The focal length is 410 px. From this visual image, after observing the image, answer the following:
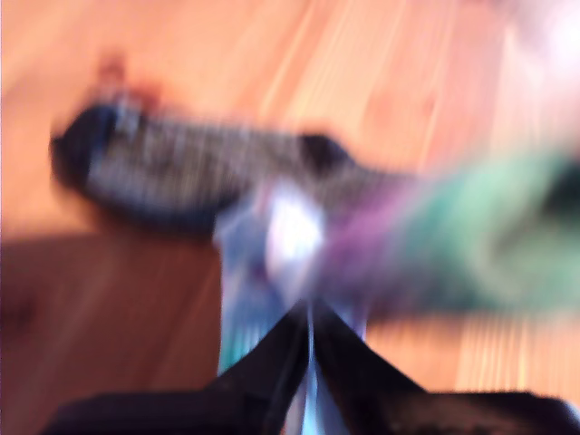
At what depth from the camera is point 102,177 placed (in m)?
0.205

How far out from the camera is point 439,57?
1.042 feet

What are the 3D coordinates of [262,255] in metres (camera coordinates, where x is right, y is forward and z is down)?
(-0.019, 0.209, 0.015)

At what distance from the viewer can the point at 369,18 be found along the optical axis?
12.42 inches

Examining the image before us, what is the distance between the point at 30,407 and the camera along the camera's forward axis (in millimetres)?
164

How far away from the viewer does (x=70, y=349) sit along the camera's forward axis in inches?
6.91

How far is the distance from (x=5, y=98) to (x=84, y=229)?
0.286 feet

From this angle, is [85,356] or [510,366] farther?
[510,366]

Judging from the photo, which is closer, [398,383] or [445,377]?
[398,383]

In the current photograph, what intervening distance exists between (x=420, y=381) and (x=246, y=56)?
221mm

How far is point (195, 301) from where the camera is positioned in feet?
0.646

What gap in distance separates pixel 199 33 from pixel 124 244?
151 millimetres

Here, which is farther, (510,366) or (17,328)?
(510,366)

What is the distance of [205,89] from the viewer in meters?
0.249

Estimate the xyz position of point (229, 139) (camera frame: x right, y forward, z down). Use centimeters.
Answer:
(-4.0, 23.4, -5.0)

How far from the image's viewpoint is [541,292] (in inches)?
9.80

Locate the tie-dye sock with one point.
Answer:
(290, 227)

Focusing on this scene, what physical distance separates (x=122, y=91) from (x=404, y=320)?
20.2cm
